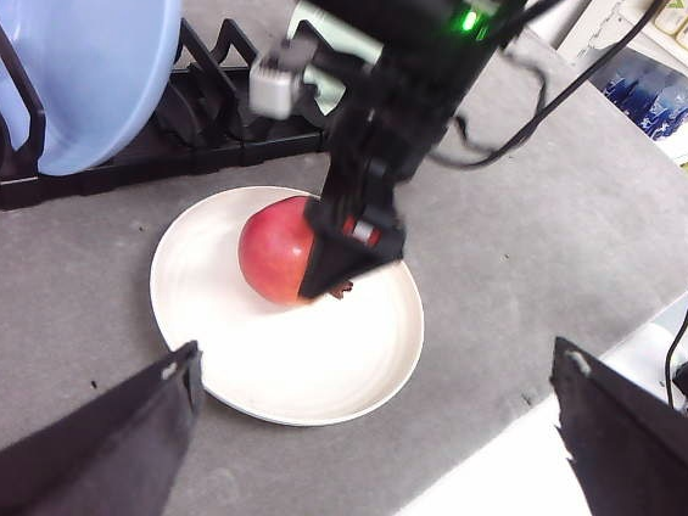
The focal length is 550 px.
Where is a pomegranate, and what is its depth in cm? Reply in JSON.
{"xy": [278, 236], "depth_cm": 37.2}
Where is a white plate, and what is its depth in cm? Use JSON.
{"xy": [323, 363], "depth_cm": 40.4}
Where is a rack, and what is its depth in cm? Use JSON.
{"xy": [201, 129], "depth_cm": 47.4}
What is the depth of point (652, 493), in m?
0.088
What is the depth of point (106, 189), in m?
0.424
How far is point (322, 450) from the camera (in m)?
0.364
